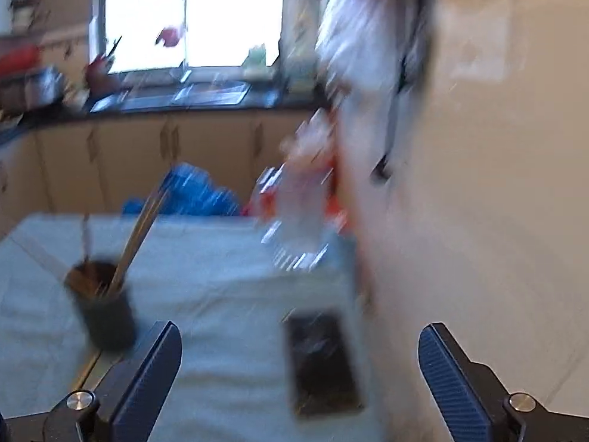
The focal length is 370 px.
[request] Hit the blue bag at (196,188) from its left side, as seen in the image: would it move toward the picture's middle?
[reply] yes
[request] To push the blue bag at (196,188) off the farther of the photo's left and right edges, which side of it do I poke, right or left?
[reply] left
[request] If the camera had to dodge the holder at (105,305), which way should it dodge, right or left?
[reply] right
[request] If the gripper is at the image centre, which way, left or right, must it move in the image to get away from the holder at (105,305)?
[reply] right
